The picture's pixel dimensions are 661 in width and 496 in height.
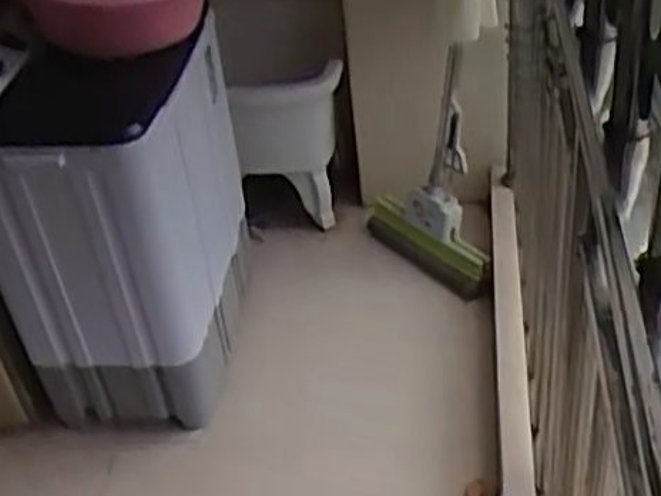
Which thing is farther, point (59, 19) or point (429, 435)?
point (429, 435)

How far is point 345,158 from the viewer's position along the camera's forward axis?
2.41m

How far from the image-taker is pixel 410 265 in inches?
85.35

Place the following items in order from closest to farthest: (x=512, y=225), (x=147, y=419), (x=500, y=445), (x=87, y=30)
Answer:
(x=87, y=30), (x=500, y=445), (x=147, y=419), (x=512, y=225)

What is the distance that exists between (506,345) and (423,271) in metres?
0.42

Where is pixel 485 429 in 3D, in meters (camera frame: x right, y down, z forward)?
(0.298, 0.350, 1.791)

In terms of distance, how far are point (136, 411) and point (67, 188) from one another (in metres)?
0.50

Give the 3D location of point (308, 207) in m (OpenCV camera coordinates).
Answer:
(-0.050, -0.093, 2.189)

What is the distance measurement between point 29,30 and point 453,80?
2.596 ft

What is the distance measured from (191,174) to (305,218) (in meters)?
0.63

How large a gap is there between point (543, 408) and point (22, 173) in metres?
0.91

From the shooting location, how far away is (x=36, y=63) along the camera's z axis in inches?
59.17

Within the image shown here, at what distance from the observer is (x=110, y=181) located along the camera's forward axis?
151.9cm

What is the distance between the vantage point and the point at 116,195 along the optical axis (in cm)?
153.0

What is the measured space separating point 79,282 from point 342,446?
2.269 feet

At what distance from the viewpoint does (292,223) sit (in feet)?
7.52

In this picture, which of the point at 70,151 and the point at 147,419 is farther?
the point at 147,419

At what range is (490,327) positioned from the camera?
6.394 ft

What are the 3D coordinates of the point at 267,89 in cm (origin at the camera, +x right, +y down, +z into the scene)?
(-12.6, -31.7, 191.5)

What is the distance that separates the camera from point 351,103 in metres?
2.19

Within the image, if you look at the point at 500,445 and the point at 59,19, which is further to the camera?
the point at 500,445

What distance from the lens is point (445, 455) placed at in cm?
187.0

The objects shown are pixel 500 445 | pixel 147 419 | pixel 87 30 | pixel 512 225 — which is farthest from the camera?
pixel 512 225
